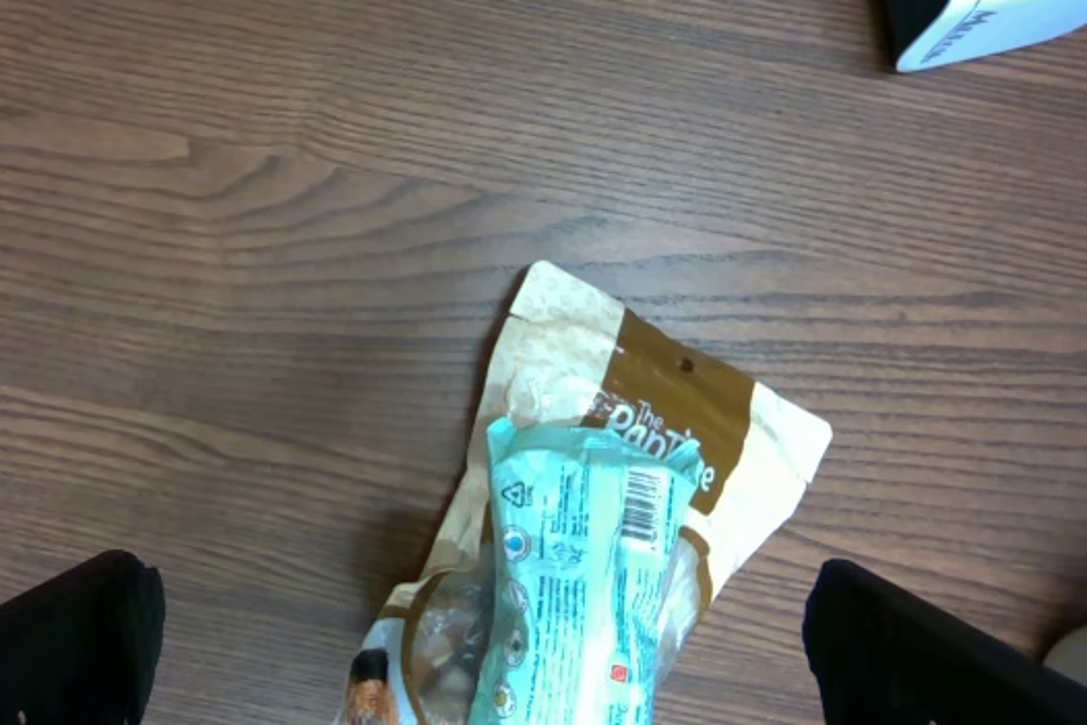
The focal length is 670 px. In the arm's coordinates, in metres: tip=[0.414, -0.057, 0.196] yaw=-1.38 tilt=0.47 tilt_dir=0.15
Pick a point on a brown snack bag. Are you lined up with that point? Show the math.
Brown snack bag: at (585, 370)
Spot straight below the gripper: (460, 438)
Gap right in the picture: about 0.049 m
Gap up in the picture: about 0.030 m
Picture right, in the arm's axes = (cos(yaw), sin(yaw)) = (cos(-1.38), sin(-1.38)) = (0.190, -0.982)
Picture up, in the arm's axes = (-sin(yaw), cos(yaw)) = (0.982, 0.190)
Move = gap right * picture right + gap up * picture up = 0.049 * (0.190, -0.982) + 0.030 * (0.982, 0.190) = (0.039, -0.042) m
Target = tip + move = (0.414, -0.057) + (0.039, -0.042) = (0.453, -0.099) m
Length of the move = sqrt(0.039^2 + (-0.042)^2) = 0.057 m
Lined up (within 0.02 m)? 0.057 >= 0.02, so no
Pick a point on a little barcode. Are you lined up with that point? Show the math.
Little barcode: at (645, 480)
Spot straight below the gripper: (460, 438)
Gap right in the picture: about 0.068 m
Gap up in the picture: about -0.009 m
Picture right, in the arm's axes = (cos(yaw), sin(yaw)) = (cos(-1.38), sin(-1.38)) = (0.190, -0.982)
Picture up, in the arm's axes = (-sin(yaw), cos(yaw)) = (0.982, 0.190)
Move = gap right * picture right + gap up * picture up = 0.068 * (0.190, -0.982) + (-0.009) * (0.982, 0.190) = (0.004, -0.068) m
Target = tip + move = (0.414, -0.057) + (0.004, -0.068) = (0.418, -0.125) m
Length of the move = sqrt(0.004^2 + (-0.068)^2) = 0.068 m
Lined up (within 0.02 m)? 0.068 >= 0.02, so no
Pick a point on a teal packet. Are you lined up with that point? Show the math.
Teal packet: at (589, 498)
Spot straight below the gripper: (460, 438)
Gap right in the picture: about 0.047 m
Gap up in the picture: about -0.016 m
Picture right, in the arm's axes = (cos(yaw), sin(yaw)) = (cos(-1.38), sin(-1.38)) = (0.190, -0.982)
Picture up, in the arm's axes = (-sin(yaw), cos(yaw)) = (0.982, 0.190)
Move = gap right * picture right + gap up * picture up = 0.047 * (0.190, -0.982) + (-0.016) * (0.982, 0.190) = (-0.007, -0.049) m
Target = tip + move = (0.414, -0.057) + (-0.007, -0.049) = (0.407, -0.106) m
Length of the move = sqrt((-0.007)^2 + (-0.049)^2) = 0.049 m
Lined up (within 0.02 m)? 0.049 >= 0.02, so no
